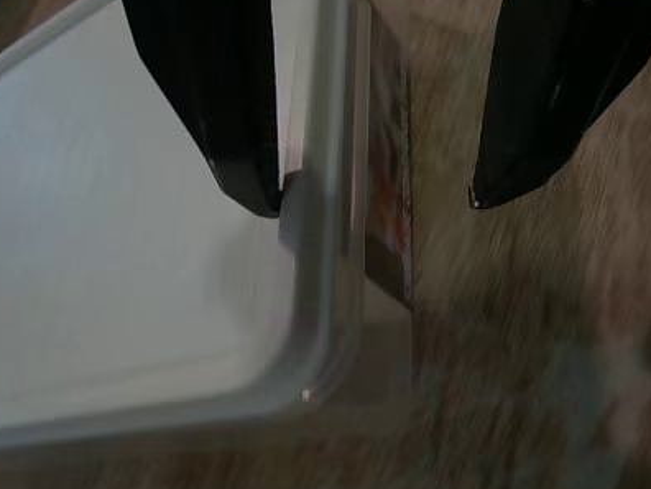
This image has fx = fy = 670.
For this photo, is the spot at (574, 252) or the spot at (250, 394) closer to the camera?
The spot at (250, 394)
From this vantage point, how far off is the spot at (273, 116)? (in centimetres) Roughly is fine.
9 centimetres
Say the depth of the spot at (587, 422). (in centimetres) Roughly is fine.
12 centimetres
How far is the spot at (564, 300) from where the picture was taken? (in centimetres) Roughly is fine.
14 centimetres
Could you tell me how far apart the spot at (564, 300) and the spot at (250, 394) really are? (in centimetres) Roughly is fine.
7 centimetres
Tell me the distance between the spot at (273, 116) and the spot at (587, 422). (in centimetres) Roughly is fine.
8 centimetres
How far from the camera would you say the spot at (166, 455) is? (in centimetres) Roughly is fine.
19 centimetres
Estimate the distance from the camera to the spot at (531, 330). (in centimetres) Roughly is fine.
14 centimetres
